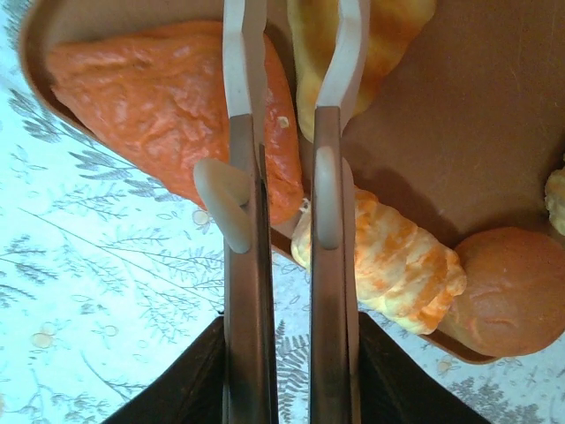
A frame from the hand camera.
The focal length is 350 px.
Compute the depth of the golden striped pastry located at x=410, y=277 in camera coordinates.
Options: 0.11 meters | 0.20 meters
0.20 meters
In the photo, does the round bun located at x=508, y=313 appear to the left of the hand?
Options: Yes | No
No
how far left or right do the fingers have to go to be in line with the golden striped pastry located at x=410, y=277
Options: 0.07 meters left | 0.07 meters right
0.07 meters right
